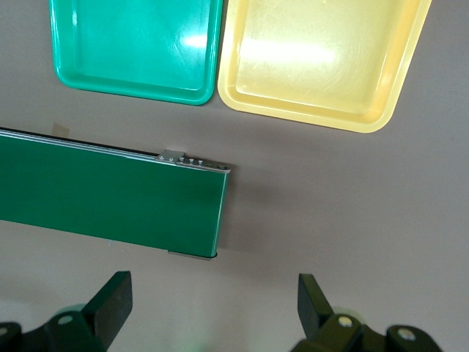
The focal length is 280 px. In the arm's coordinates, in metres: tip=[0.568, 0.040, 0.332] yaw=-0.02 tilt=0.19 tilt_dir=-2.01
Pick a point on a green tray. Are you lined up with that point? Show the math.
Green tray: pixel (132, 44)
Going straight down, the gripper lands at: (243, 155)
Error right in the picture ~ -0.174 m
Error up in the picture ~ 0.178 m
Picture right, in the arm's axes = (cos(yaw), sin(yaw)) = (cos(-0.02), sin(-0.02)) = (1.000, -0.020)
Picture up, in the arm's axes = (-sin(yaw), cos(yaw)) = (0.020, 1.000)
Move = error right * picture right + error up * picture up = -0.174 * (1.000, -0.020) + 0.178 * (0.020, 1.000) = (-0.170, 0.181) m
Goal = tip + move = (0.568, 0.040) + (-0.170, 0.181) = (0.398, 0.221) m
Length of the move = sqrt((-0.170)**2 + 0.181**2) = 0.248 m
Lined up (within 0.02 m)? 0.248 >= 0.02, so no
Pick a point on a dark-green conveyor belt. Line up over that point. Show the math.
Dark-green conveyor belt: pixel (110, 206)
Going straight down, the gripper lands at: (243, 155)
Error right in the picture ~ -0.212 m
Error up in the picture ~ -0.070 m
Picture right, in the arm's axes = (cos(yaw), sin(yaw)) = (cos(-0.02), sin(-0.02)) = (1.000, -0.020)
Picture up, in the arm's axes = (-sin(yaw), cos(yaw)) = (0.020, 1.000)
Move = error right * picture right + error up * picture up = -0.212 * (1.000, -0.020) + (-0.070) * (0.020, 1.000) = (-0.213, -0.066) m
Goal = tip + move = (0.568, 0.040) + (-0.213, -0.066) = (0.355, -0.026) m
Length of the move = sqrt((-0.213)**2 + (-0.066)**2) = 0.223 m
Lined up already (within 0.02 m)? 0.223 >= 0.02, so no
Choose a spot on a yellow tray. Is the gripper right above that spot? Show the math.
Yellow tray: pixel (322, 66)
Going straight down, the gripper lands at: (243, 155)
Error right in the picture ~ 0.120 m
Error up in the picture ~ 0.141 m
Picture right, in the arm's axes = (cos(yaw), sin(yaw)) = (cos(-0.02), sin(-0.02)) = (1.000, -0.020)
Picture up, in the arm's axes = (-sin(yaw), cos(yaw)) = (0.020, 1.000)
Move = error right * picture right + error up * picture up = 0.120 * (1.000, -0.020) + 0.141 * (0.020, 1.000) = (0.123, 0.139) m
Goal = tip + move = (0.568, 0.040) + (0.123, 0.139) = (0.691, 0.179) m
Length of the move = sqrt(0.123**2 + 0.139**2) = 0.186 m
Lined up (within 0.02 m)? 0.186 >= 0.02, so no
